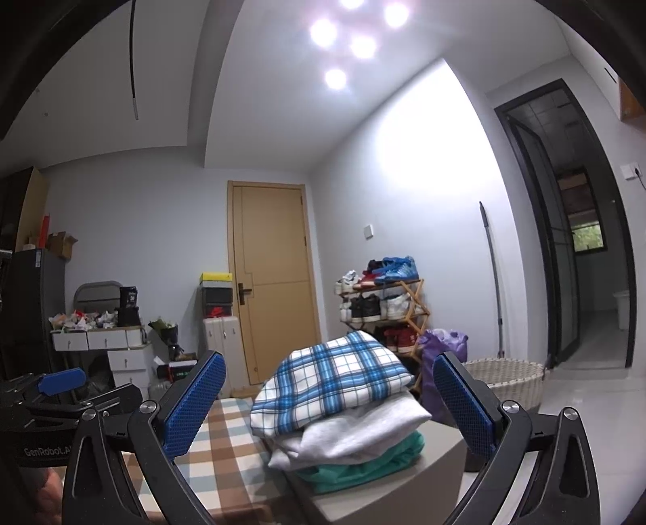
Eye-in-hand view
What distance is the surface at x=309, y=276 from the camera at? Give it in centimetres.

252

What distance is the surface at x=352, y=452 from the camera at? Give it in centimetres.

29

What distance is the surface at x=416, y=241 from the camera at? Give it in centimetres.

138

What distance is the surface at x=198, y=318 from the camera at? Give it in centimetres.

198

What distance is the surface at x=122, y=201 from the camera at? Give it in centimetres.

170

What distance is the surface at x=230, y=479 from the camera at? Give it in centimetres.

36

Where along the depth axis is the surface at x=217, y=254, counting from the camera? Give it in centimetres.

214

